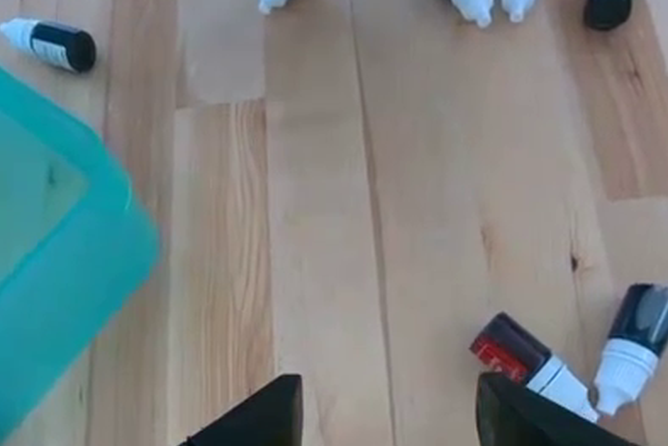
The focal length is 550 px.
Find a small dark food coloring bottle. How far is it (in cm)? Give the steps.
Position in the image: (514, 353)
Opposite edges: (483, 329), (595, 419)
Size in pixels = √((595 − 483)² + (419 − 329)²) = 144 px
Real size ≈ 4.9 cm
Distance = focal length × real size ÷ size in pixels = 550 × 4.9 ÷ 144 = 18.7 cm
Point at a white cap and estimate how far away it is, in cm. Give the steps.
Position in the image: (628, 368)
Opposite edges: (611, 414), (635, 343)
Size in pixels = √((635 − 611)² + (414 − 343)²) = 75 px
Real size ≈ 2.6 cm
Distance = focal length × real size ÷ size in pixels = 550 × 2.6 ÷ 75 = 19.1 cm
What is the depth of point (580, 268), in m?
0.215
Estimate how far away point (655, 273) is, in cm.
21.1
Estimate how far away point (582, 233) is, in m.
0.219
